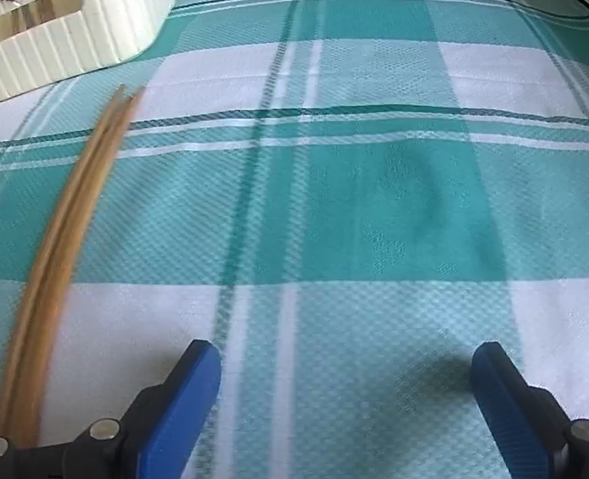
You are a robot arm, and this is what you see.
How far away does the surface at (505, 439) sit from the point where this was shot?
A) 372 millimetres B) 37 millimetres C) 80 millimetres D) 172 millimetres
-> C
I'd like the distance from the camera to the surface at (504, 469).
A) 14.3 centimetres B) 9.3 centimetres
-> B
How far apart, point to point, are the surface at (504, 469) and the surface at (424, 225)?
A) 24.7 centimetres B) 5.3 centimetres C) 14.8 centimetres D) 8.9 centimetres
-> D
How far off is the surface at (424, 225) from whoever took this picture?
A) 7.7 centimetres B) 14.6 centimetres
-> B
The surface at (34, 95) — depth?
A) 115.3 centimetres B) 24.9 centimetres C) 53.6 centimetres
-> B
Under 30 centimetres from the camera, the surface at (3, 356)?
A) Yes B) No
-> A
